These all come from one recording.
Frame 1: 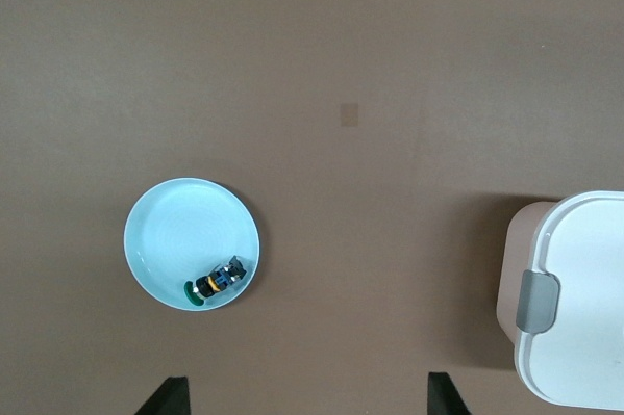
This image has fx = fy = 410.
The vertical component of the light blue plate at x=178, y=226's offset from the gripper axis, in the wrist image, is three centimetres up.
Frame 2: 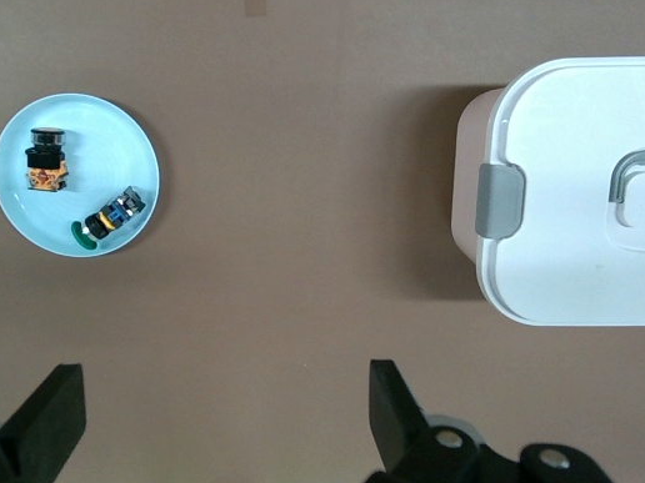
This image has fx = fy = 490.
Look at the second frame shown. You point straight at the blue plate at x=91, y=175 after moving eighteen centimetres to the left and four centimetres up.
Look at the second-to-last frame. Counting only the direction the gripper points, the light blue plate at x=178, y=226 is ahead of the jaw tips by thirty-nine centimetres.
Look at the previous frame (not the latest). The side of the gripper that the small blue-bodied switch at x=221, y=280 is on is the left.
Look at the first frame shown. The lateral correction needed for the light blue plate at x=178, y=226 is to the left.
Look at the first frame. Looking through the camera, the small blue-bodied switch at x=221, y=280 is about fifty-three centimetres away.
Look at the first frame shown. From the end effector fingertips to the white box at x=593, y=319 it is thirty-eight centimetres.
